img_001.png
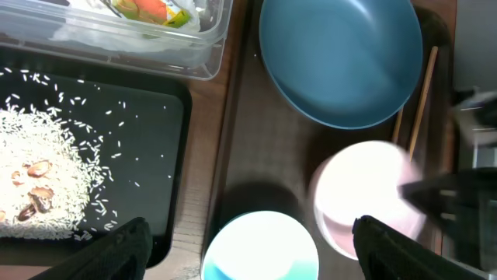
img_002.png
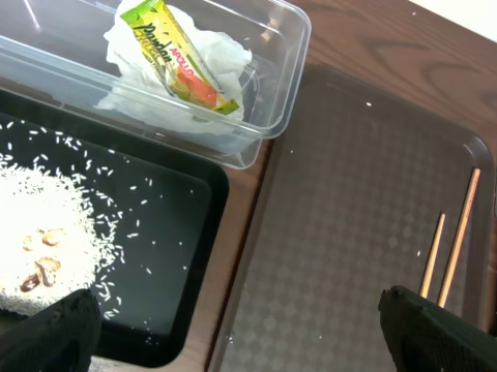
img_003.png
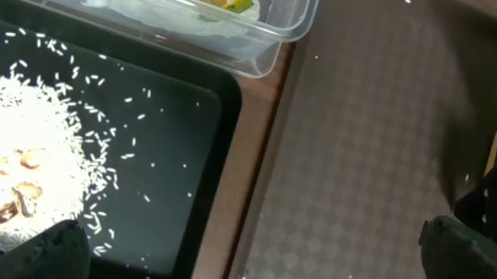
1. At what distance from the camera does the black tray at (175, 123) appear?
approx. 343 mm
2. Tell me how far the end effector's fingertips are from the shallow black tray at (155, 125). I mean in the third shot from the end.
approx. 219 mm
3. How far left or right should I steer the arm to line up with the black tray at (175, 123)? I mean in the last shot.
left: 66 mm
